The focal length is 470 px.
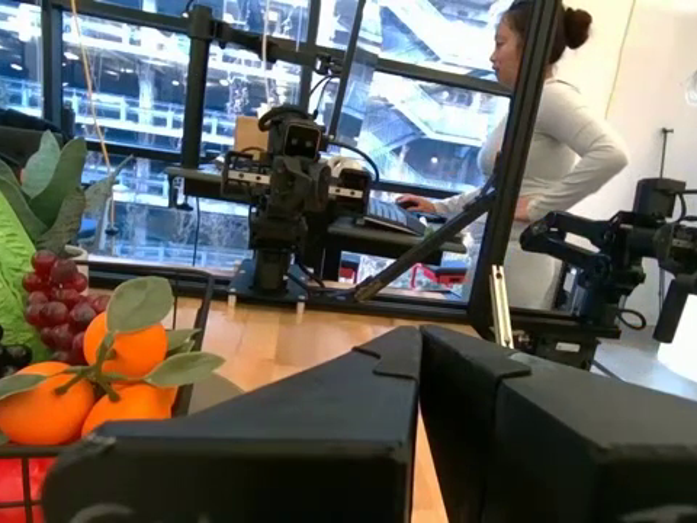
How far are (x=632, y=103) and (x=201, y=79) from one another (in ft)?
8.588

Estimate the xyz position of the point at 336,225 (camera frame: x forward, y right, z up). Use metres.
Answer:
(1.202, -0.029, 0.090)

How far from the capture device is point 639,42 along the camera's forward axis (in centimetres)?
263.0

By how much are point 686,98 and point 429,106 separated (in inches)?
61.08

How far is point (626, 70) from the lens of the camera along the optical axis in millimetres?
2669

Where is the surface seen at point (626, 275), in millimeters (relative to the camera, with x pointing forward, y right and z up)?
(818, 503, -25)

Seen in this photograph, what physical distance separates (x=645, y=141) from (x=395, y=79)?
62.23 inches

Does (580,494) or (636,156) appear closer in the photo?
(580,494)

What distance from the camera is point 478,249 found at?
0.821 m

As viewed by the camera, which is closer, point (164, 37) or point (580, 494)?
point (580, 494)

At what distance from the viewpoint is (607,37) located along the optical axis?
2632 mm

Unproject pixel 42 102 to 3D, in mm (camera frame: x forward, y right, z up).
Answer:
(2896, -1819, 949)

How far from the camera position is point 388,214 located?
4.248 ft

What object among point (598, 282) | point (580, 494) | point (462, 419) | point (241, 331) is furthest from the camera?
point (598, 282)

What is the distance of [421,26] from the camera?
2770mm

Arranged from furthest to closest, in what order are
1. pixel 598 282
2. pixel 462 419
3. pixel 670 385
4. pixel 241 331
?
pixel 670 385, pixel 598 282, pixel 241 331, pixel 462 419

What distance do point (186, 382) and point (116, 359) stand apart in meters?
0.040

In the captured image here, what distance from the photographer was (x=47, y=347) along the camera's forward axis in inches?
14.79

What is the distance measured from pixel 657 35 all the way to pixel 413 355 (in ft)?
11.076

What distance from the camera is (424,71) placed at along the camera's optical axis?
286.0 cm

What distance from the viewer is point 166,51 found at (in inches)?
117.92

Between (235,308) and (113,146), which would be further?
(113,146)

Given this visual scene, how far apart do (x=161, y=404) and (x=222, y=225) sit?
7.994 feet
